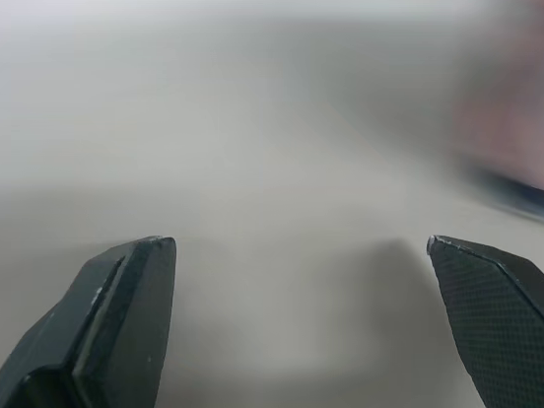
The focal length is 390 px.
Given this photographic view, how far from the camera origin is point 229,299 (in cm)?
10.2

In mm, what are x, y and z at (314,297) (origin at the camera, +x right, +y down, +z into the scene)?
(11, 25, 104)

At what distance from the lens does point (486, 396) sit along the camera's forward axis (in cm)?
7.5

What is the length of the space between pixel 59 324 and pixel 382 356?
72mm

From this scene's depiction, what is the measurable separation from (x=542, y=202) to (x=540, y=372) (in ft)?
0.291

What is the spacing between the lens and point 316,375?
0.090m

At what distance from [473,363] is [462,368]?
1.2 centimetres

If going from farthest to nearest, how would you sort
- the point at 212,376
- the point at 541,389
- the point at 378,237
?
the point at 378,237, the point at 212,376, the point at 541,389

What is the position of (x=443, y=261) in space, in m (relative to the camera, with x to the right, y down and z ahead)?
(0.042, 0.014, 0.094)

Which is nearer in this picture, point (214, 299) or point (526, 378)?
point (526, 378)

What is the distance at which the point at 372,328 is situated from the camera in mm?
99

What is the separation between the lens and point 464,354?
82 mm

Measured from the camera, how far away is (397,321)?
100 millimetres

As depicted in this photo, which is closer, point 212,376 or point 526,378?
point 526,378

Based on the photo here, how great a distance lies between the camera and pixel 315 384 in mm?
89

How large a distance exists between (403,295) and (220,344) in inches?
2.02

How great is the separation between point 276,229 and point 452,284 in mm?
51

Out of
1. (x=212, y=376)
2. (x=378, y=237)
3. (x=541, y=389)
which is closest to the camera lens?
(x=541, y=389)

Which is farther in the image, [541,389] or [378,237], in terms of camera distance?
[378,237]

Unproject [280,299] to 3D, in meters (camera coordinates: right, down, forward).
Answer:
(0.002, 0.025, 0.102)

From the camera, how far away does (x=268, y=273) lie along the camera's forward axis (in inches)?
4.24

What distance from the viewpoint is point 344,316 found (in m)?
0.100

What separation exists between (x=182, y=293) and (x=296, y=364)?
35 millimetres
